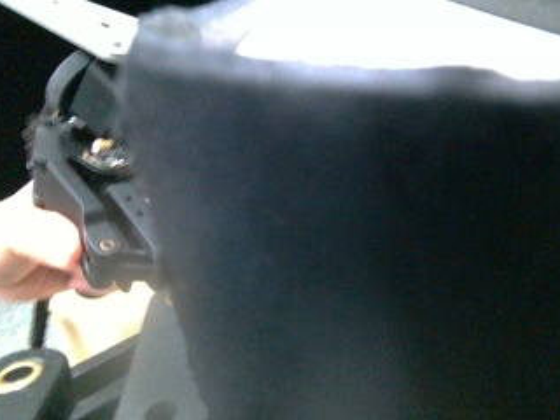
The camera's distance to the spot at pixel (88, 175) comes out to 7 in.
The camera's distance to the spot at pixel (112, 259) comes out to 6 in.
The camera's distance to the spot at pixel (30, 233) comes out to 7 in.
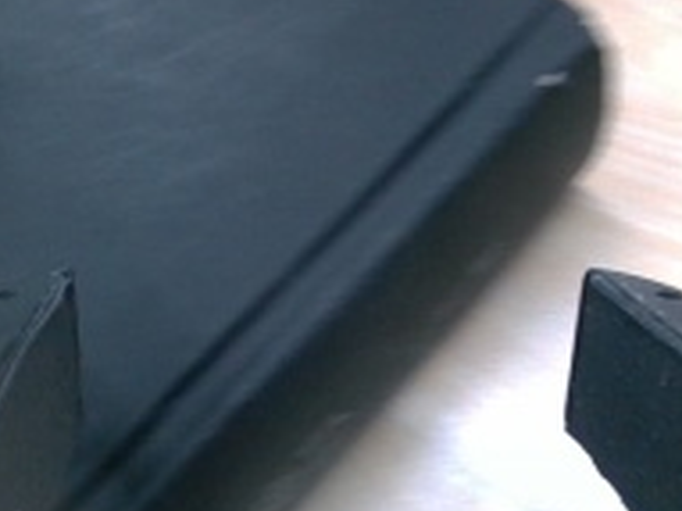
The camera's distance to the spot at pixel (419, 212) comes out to 5 in.
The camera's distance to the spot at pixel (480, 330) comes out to 6 in.
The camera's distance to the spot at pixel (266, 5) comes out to 6 in.
